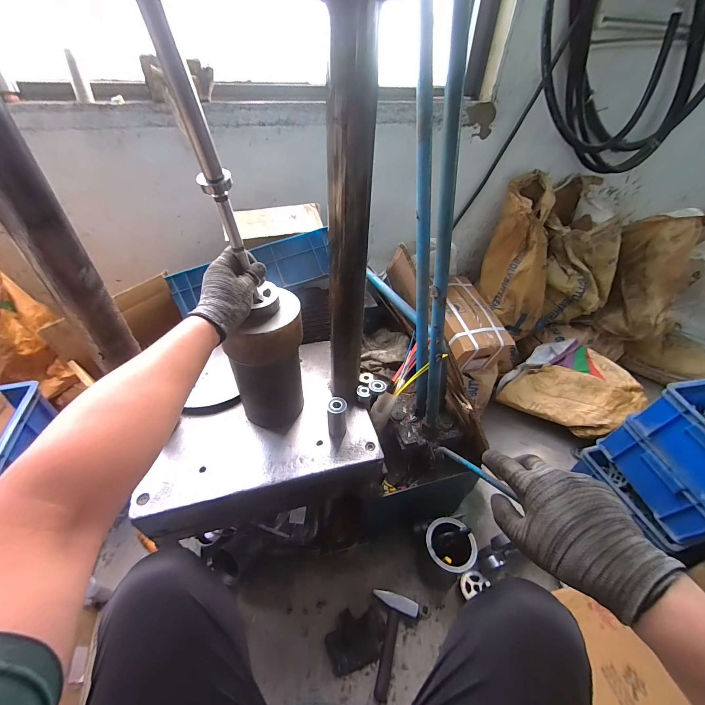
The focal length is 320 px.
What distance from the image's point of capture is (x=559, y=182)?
127.3 centimetres

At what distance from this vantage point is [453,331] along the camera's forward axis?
110.2 cm

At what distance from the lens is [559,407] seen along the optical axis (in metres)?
1.19

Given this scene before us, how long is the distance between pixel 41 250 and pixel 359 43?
0.45 meters

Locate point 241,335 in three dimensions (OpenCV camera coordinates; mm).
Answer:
(-178, -27, 511)

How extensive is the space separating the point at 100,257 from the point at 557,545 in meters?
1.26

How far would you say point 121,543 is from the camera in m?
0.89

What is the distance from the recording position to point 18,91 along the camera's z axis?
746mm

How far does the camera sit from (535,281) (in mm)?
1230

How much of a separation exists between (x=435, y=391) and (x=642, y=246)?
1.20 meters

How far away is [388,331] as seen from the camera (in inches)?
44.85

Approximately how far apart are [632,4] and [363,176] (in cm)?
115.3

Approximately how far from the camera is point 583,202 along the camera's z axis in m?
1.29

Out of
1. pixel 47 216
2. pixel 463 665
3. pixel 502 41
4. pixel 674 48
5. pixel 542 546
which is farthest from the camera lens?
pixel 674 48

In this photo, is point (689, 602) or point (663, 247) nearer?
point (689, 602)

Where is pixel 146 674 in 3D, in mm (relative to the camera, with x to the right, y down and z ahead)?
(-263, 410, 394)

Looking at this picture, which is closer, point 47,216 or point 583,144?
point 47,216

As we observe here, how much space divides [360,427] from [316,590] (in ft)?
1.61

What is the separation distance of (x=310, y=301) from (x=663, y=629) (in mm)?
878

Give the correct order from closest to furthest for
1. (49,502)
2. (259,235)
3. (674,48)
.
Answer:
(49,502) → (259,235) → (674,48)

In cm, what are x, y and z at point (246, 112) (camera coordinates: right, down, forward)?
(-28.2, -63.6, 85.6)

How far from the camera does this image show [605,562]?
0.842ft

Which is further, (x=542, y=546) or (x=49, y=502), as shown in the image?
(x=542, y=546)
